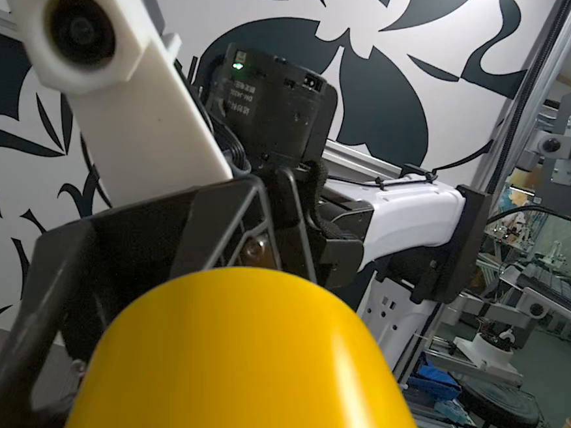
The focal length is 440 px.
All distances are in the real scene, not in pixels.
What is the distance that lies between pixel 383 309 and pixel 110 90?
40.0cm

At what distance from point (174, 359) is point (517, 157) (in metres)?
0.92

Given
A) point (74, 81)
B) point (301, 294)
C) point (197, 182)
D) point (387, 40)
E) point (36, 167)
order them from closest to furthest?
point (301, 294) → point (74, 81) → point (197, 182) → point (36, 167) → point (387, 40)

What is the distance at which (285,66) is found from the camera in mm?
218

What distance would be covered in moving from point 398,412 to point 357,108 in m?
0.77

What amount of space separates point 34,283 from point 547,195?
0.91m

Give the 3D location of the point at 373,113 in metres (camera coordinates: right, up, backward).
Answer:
(0.154, 0.168, -0.832)

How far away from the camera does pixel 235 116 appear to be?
0.22m

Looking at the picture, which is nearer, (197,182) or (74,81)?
(74,81)

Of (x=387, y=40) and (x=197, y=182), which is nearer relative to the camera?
(x=197, y=182)

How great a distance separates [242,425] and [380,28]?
2.696ft

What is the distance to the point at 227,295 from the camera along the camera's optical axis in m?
0.09

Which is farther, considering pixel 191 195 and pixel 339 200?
pixel 339 200

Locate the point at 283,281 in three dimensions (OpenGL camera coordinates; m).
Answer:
(-0.001, -0.014, -0.096)

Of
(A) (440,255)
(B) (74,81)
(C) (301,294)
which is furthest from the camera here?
(A) (440,255)

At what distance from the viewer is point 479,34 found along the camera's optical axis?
84.2 cm

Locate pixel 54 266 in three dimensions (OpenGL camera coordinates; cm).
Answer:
(-7.8, -1.7, -13.7)

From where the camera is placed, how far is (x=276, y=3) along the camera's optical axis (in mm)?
757

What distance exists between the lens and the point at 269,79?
216 millimetres

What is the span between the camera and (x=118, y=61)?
140 mm

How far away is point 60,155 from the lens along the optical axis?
2.401 ft

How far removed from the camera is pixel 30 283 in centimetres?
13.3

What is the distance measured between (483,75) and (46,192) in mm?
814
